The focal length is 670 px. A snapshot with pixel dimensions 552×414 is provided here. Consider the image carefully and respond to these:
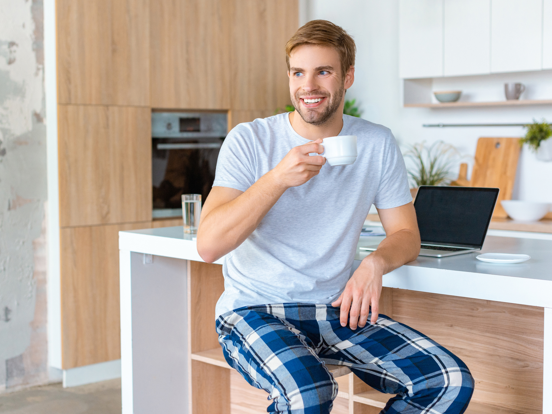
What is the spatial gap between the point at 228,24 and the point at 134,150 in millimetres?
1046

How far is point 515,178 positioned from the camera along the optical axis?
13.5ft

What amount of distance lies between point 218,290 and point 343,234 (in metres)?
0.89

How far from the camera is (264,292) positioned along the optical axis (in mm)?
1693

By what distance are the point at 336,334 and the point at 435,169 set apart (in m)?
2.96

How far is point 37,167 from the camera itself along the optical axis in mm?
3591

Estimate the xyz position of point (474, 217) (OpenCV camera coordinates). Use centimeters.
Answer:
(58, 3, 198)

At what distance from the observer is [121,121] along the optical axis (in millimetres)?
3757

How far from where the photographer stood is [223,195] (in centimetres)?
165

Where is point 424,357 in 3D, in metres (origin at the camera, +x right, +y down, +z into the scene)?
(0.34, 0.35, 1.57)

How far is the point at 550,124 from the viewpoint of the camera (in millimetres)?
3905

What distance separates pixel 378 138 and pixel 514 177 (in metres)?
2.50

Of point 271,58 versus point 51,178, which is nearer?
point 51,178

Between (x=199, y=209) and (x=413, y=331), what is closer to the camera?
(x=413, y=331)

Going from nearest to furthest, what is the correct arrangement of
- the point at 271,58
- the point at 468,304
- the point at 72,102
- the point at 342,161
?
the point at 342,161 < the point at 468,304 < the point at 72,102 < the point at 271,58

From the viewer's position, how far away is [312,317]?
5.47 ft

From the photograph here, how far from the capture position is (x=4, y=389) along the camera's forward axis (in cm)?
354

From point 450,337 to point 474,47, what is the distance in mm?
2383

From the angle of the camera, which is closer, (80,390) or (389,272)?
(389,272)

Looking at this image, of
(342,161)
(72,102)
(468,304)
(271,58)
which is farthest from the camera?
(271,58)

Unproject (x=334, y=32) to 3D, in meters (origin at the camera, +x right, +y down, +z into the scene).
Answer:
(0.15, -0.44, 1.70)

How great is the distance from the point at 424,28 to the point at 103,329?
8.55ft

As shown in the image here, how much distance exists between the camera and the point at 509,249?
200cm
